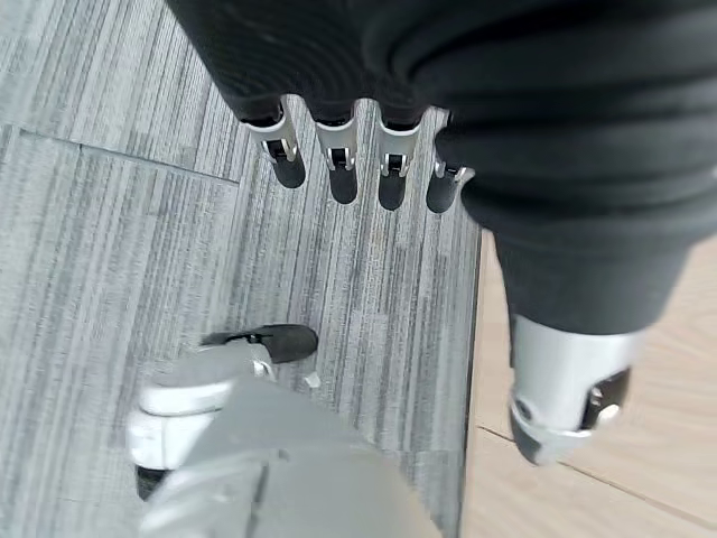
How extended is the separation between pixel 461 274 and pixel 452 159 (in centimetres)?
70.7

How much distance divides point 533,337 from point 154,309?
0.594 meters

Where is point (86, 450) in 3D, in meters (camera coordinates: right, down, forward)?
(-0.394, 0.226, 0.495)

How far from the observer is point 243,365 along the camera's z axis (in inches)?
11.68

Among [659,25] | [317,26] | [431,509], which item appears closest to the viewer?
[659,25]

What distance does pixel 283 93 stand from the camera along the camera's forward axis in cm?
8.9

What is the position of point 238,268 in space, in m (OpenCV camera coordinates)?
(-0.217, -0.035, 0.592)

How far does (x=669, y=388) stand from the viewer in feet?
1.282

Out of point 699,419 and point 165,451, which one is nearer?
point 165,451

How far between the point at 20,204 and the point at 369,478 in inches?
25.51

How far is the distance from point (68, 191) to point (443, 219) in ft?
2.109

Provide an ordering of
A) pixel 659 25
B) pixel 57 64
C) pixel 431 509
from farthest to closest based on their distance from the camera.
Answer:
pixel 431 509, pixel 57 64, pixel 659 25

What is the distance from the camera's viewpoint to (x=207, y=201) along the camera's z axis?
58.6 cm

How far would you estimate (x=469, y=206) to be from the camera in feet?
0.231

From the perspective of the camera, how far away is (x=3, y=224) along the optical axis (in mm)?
491

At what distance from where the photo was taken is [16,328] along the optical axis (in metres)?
0.483

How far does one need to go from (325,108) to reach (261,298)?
1.679 ft

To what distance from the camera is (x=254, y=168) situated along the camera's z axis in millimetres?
618

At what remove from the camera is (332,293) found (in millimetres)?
644

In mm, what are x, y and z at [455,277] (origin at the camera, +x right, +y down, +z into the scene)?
(187, -25, 744)

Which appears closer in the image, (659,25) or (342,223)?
(659,25)

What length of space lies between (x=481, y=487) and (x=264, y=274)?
55.5 cm

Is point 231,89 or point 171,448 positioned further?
point 171,448
